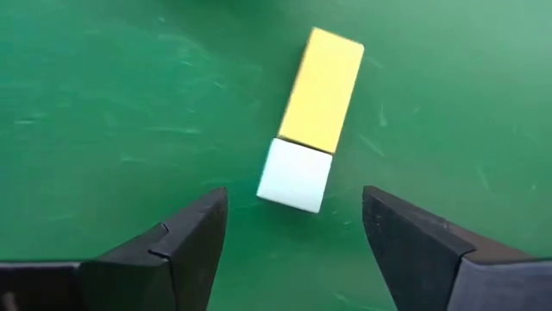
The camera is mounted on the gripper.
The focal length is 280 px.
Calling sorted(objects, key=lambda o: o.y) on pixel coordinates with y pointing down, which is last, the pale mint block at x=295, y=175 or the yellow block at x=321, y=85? the pale mint block
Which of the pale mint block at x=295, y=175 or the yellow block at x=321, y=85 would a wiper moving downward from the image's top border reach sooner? the yellow block
